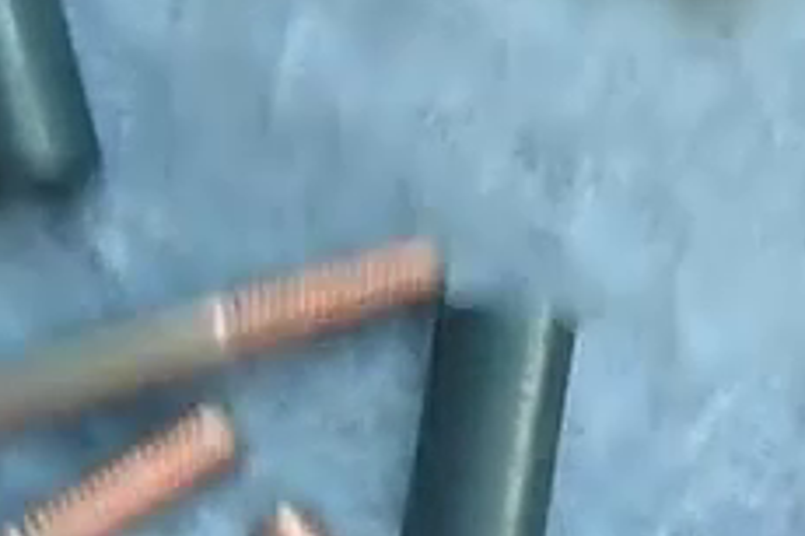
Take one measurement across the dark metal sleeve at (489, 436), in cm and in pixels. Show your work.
Physical span ≈ 1.7 cm
Opposite edges: (421, 426), (553, 446)
Span in pixels = √((553 - 421)² + (446 - 426)²) = 134 px
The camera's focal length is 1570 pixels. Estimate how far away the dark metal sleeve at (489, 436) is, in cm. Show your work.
Depth = focal length · physical span / span in pixels = 1570 · 1.7 / 134 = 19.9 cm
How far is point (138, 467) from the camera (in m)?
0.197
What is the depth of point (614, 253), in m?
0.211
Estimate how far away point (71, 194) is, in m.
0.205
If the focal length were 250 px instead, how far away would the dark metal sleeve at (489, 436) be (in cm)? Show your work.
Depth = focal length · physical span / span in pixels = 250 · 1.7 / 134 = 3.2 cm
